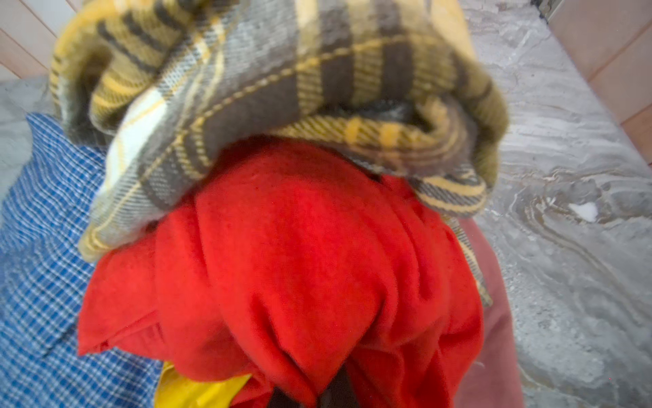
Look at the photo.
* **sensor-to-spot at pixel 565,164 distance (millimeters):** 227
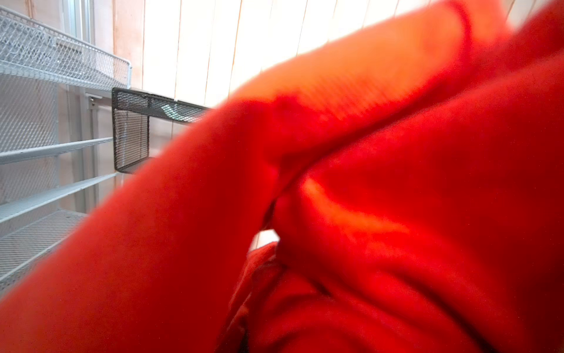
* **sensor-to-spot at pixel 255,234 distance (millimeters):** 69
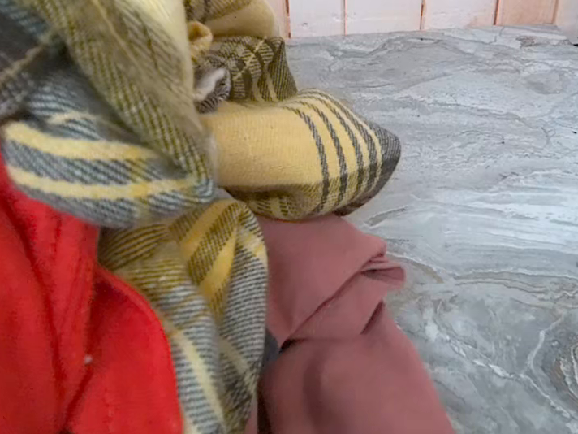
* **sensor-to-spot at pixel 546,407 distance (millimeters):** 211
